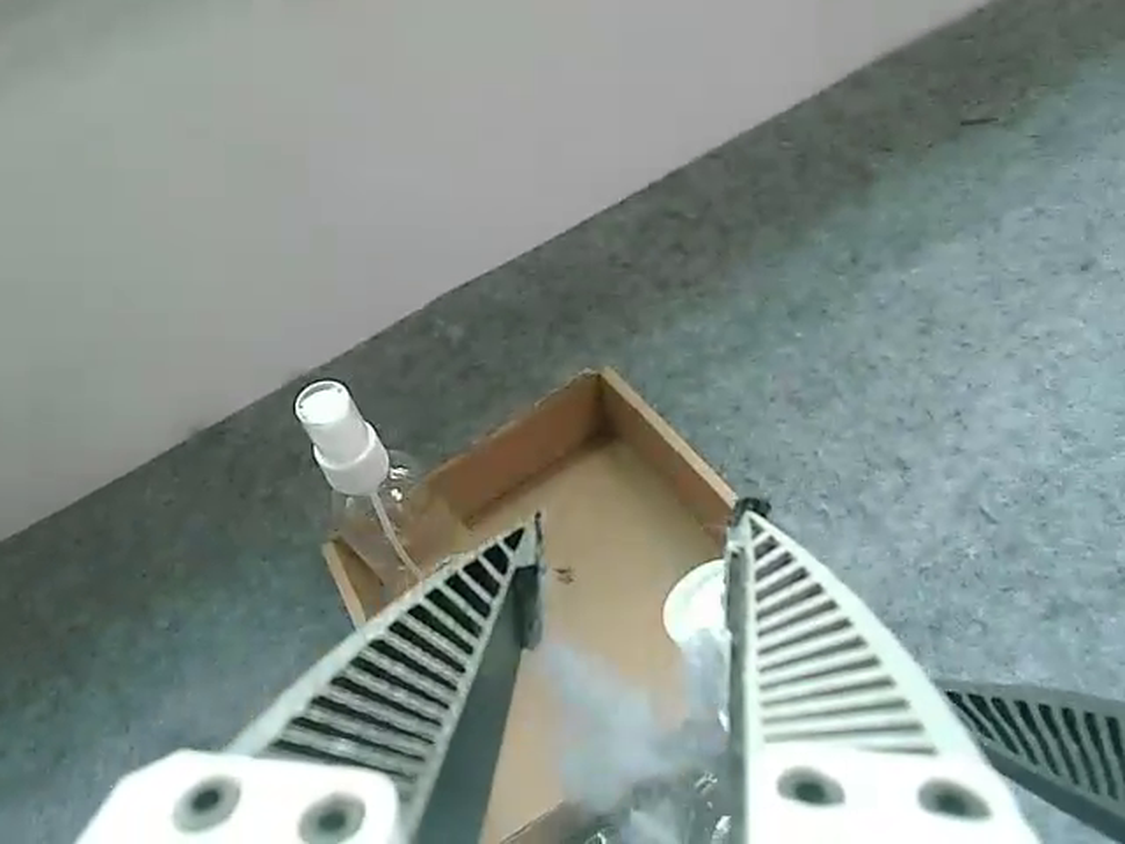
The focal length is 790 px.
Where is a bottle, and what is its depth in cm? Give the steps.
Pixel: (399, 528)
Edges: (331, 508), (403, 452)
Size in the image = √((403 − 331)² + (508 − 452)²) = 91 px
Physical size ≈ 3.4 cm
Distance = focal length × physical size / size in the image = 790 × 3.4 / 91 = 29.5 cm
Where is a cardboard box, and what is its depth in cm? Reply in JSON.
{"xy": [635, 509], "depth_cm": 37.3}
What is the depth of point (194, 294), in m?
0.42
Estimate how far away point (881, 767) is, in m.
0.07
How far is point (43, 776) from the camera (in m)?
0.36
